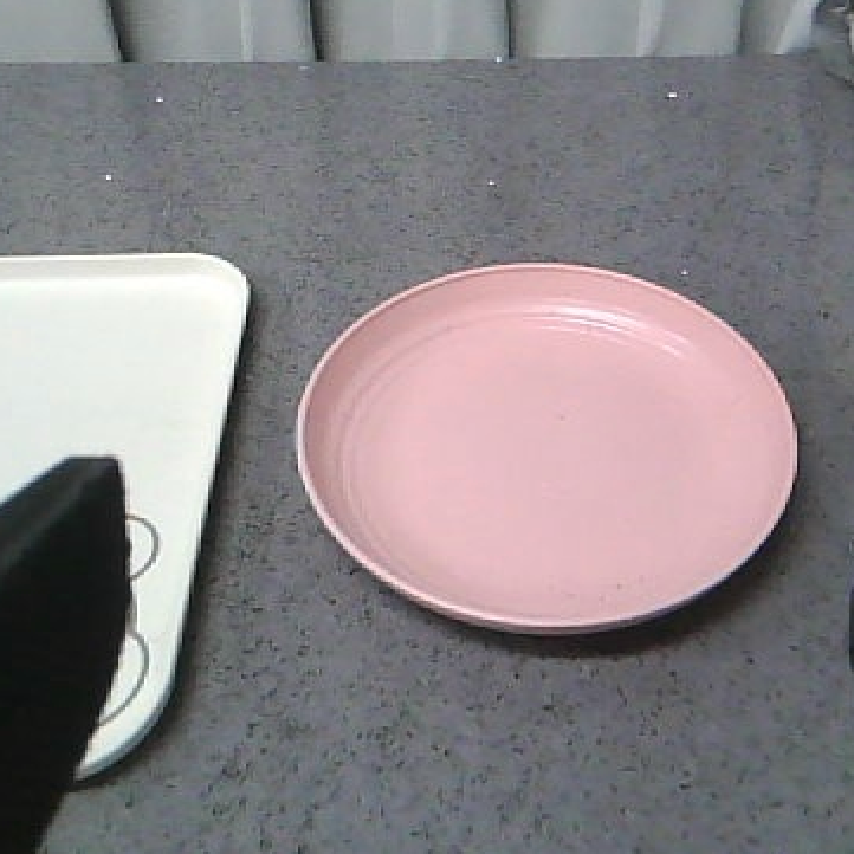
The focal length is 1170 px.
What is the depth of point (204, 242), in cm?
61.5
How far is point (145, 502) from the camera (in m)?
0.466
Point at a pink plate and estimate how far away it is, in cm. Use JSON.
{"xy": [542, 445], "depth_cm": 49.0}
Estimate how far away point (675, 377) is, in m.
0.517
